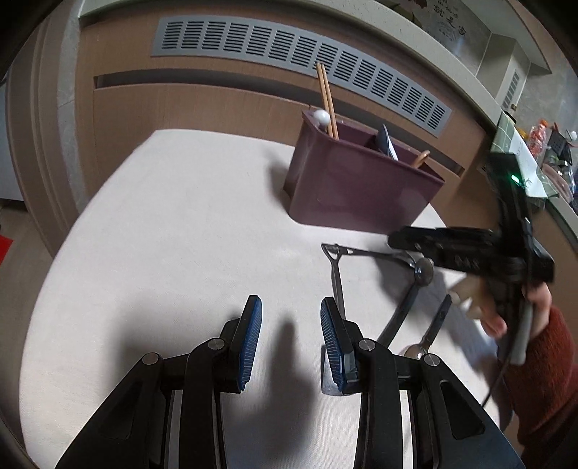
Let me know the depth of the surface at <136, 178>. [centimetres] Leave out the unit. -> 21
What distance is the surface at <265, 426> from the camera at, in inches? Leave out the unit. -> 4
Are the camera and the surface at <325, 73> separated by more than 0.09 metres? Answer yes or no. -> Yes.
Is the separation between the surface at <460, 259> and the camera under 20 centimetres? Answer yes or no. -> Yes.
